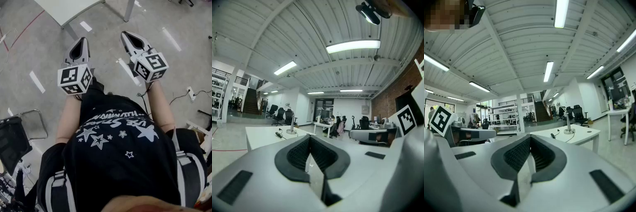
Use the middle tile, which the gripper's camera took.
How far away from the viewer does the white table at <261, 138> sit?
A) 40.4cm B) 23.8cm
A
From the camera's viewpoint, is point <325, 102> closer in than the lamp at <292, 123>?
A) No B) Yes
A
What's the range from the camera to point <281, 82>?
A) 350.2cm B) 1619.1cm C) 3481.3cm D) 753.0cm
A
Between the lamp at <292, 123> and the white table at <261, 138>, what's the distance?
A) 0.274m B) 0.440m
B
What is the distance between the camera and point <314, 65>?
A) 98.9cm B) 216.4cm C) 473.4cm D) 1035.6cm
B
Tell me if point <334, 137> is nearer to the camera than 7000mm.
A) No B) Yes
B
